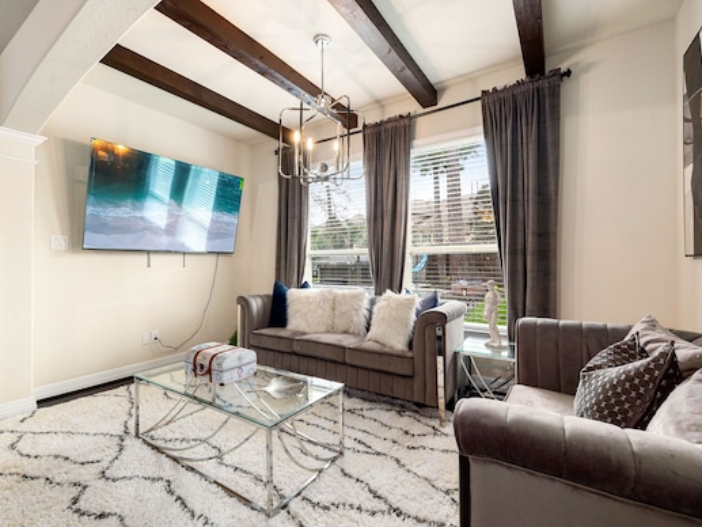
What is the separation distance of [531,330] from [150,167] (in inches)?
128

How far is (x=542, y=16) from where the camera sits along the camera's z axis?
7.79ft

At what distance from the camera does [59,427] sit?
209 centimetres

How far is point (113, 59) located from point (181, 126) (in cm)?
121

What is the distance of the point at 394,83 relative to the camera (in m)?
3.16

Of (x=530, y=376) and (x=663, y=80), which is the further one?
(x=663, y=80)

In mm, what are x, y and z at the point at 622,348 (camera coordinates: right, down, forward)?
(1081, 343, 1507)

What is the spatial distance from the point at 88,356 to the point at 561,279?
3.91m

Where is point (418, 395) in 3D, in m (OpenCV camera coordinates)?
(0.45, 0.89, 2.41)

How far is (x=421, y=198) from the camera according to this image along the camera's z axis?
342 centimetres

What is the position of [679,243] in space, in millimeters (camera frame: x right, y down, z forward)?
(2068, -121, 2423)

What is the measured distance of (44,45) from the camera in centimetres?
174

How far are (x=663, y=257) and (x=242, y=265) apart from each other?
153 inches

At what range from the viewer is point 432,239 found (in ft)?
11.0

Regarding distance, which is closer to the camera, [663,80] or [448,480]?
[448,480]

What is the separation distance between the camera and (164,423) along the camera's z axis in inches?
86.2

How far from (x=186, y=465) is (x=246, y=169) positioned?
351 cm

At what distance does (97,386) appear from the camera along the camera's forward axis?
9.55 ft

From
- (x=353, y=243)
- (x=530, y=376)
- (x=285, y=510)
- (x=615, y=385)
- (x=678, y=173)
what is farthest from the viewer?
(x=353, y=243)

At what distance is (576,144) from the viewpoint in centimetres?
275

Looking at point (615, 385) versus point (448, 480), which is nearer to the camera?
point (615, 385)

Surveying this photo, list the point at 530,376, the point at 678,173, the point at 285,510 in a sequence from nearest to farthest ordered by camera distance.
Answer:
1. the point at 285,510
2. the point at 530,376
3. the point at 678,173

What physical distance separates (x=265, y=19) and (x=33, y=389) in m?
3.09
